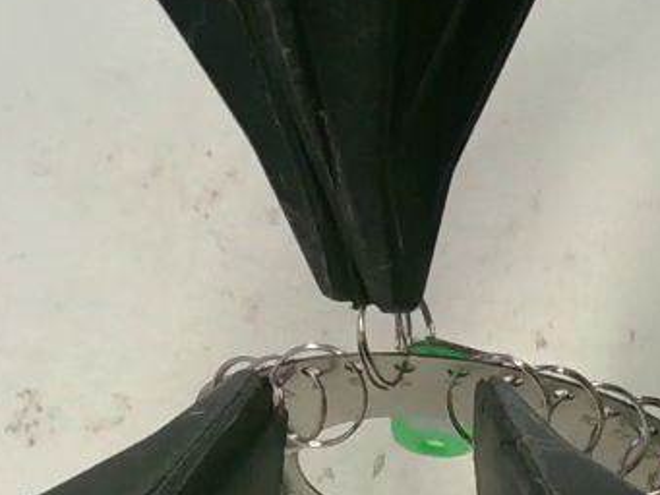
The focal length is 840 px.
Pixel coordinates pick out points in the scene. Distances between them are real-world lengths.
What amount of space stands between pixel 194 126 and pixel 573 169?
0.853 feet

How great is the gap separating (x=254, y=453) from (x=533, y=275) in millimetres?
317

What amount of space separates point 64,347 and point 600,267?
292 mm

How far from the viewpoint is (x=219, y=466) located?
0.105m

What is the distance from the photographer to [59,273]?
0.516 meters

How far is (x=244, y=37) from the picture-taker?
12.8cm

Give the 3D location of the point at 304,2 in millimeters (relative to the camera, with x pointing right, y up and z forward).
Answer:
(-3, 34, 118)

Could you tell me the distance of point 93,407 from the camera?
1.437 ft

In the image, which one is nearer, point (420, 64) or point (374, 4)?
point (374, 4)

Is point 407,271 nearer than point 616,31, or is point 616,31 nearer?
point 407,271

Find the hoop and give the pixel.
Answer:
(426, 437)

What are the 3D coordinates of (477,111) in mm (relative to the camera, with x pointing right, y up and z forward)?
(28, 26, 158)

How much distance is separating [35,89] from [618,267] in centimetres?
47.0

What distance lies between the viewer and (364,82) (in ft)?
0.407

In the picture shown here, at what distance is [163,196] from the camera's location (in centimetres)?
54.2

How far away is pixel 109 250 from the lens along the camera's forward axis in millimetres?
520

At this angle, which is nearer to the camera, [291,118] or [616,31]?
[291,118]

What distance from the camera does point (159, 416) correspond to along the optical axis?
0.423m
